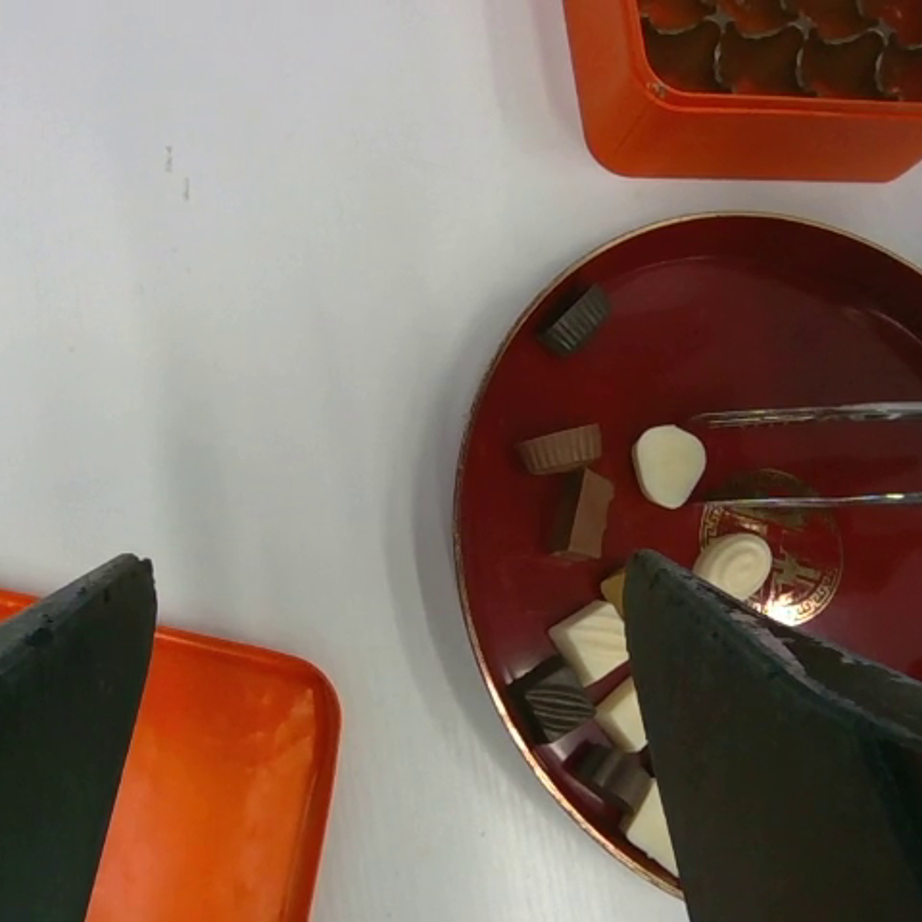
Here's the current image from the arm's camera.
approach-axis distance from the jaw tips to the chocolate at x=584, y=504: 4.7 inches
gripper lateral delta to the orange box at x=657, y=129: Right: 4.7 inches
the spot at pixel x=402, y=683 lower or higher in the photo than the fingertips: Lower
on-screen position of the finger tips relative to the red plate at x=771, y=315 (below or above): Below
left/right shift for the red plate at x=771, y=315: Right: 7.2 inches
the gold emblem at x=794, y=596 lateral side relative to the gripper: Right
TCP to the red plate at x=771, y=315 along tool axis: 8.8 inches
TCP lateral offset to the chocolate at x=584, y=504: Right: 3.1 inches
